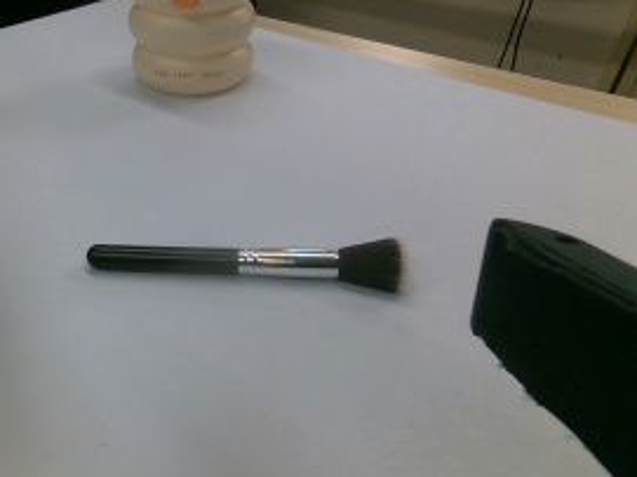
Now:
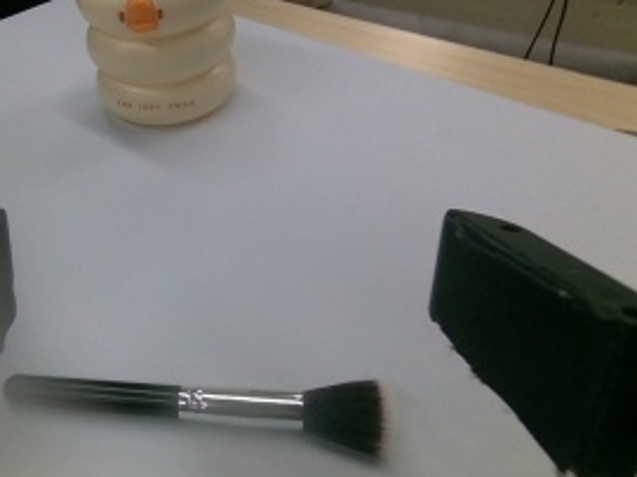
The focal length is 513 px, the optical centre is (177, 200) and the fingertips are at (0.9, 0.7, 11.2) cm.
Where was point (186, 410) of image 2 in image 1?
[245, 264]
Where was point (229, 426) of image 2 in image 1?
[278, 278]
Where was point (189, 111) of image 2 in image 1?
[215, 82]
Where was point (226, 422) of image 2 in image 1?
[276, 273]
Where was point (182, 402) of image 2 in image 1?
[241, 259]
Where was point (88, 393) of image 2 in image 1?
[159, 255]
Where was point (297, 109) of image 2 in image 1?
[307, 90]
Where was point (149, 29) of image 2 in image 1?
[191, 5]
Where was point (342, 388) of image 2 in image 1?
[369, 245]
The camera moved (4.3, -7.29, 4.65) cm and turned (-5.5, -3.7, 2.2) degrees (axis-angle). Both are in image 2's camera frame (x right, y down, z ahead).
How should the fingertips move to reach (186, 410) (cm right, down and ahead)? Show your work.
Match in image 1: (245, 264)
Lens distortion: small
Corrected for the turn = (245, 264) rotated by (5.5, 3.7, -2.2) degrees = (280, 212)
Disparity in y = 212 - 410 = -198 px
Pixels from centre = 212 - 200 = 12 px
Depth = (focal length · move down - pixels from centre · move ahead) / disparity = (513 · (-7.29) - 12 · 4.65) / (-198) = (-3739.77 - 55.8) / (-198) = -3795.57 / (-198) = 19.2 cm
Right of the camera = (x - centre x) · depth / focal length = (186 - 177) · 19.2 / 513 = 0.3 cm
Down from the camera = (y - centre y) · depth / focal length = (410 - 200) · 19.2 / 513 = 7.9 cm
Offset = (right, down, depth) - fingertips = (0.3, 7.9, 19.2) - (0.9, 0.7, 11.2) = (-0.6, 7.2, 8.0) cm
Would closing now pinch that exact spot? no
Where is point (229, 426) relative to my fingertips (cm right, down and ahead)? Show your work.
Match in image 1: (278, 278)
Lens distortion: small
Corrected for the turn = (278, 278) rotated by (5.5, 3.7, -2.2) degrees = (314, 224)
Disparity in y = 224 - 426 = -202 px
Pixels from centre = 224 - 200 = 24 px
Depth = (focal length · move down - pixels from centre · move ahead) / disparity = (513 · (-7.29) - 24 · 4.65) / (-202) = (-3739.77 - 111.6) / (-202) = -3851.37 / (-202) = 19.1 cm
Right of the camera = (x - centre x) · depth / focal length = (229 - 177) · 19.1 / 513 = 1.9 cm
Down from the camera = (y - centre y) · depth / focal length = (426 - 200) · 19.1 / 513 = 8.4 cm
Offset = (right, down, depth) - fingertips = (1.9, 8.4, 19.1) - (0.9, 0.7, 11.2) = (1.0, 7.7, 7.9) cm
Would closing now pinch that exact spot? no
